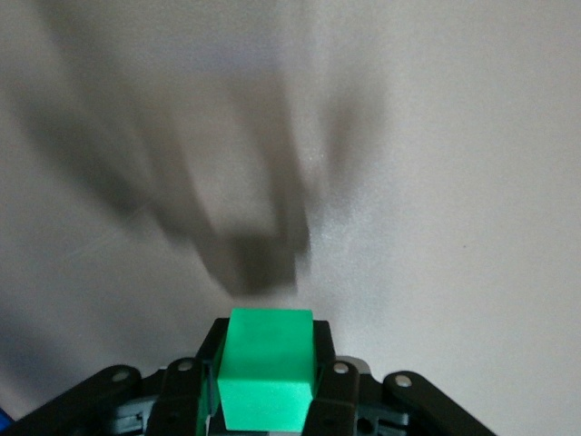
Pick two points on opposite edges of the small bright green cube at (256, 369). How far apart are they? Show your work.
True size ≈ 3.4 cm
Opposite edges: (220, 369), (314, 371)
Size in the image = √((314 − 220)² + (371 − 369)²) = 94 px
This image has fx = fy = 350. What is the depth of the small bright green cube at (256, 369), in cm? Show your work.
Depth = focal length × true size / size in the image = 350 × 3.4 / 94 = 12.7 cm
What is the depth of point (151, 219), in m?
0.17
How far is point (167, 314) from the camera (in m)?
0.20
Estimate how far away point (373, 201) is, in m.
0.16
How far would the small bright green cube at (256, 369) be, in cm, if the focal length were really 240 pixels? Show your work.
Depth = focal length × true size / size in the image = 240 × 3.4 / 94 = 8.7 cm
